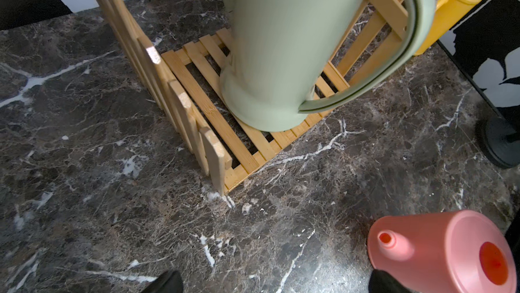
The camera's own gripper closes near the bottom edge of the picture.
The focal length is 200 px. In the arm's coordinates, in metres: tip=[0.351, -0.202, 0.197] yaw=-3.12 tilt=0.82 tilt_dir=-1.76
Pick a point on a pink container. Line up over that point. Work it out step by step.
Pink container: pixel (445, 252)
Where the gripper would land: (244, 254)
Offset right in the picture ~ 0.190 m
Offset up in the picture ~ 0.005 m
Picture right, in the arm's axes = (cos(yaw), sin(yaw)) = (cos(-3.12), sin(-3.12)) = (-1.000, -0.022)
Picture up, in the arm's axes = (-sin(yaw), cos(yaw)) = (0.022, -1.000)
Move = offset right * picture right + offset up * picture up = 0.190 * (-1.000, -0.022) + 0.005 * (0.022, -1.000) = (-0.190, -0.009) m
Goal = tip + move = (0.351, -0.202) + (-0.190, -0.009) = (0.161, -0.211) m
Length of the move = sqrt((-0.190)**2 + (-0.009)**2) = 0.190 m
Lined up before moving (within 0.02 m)? 0.190 >= 0.02, so no
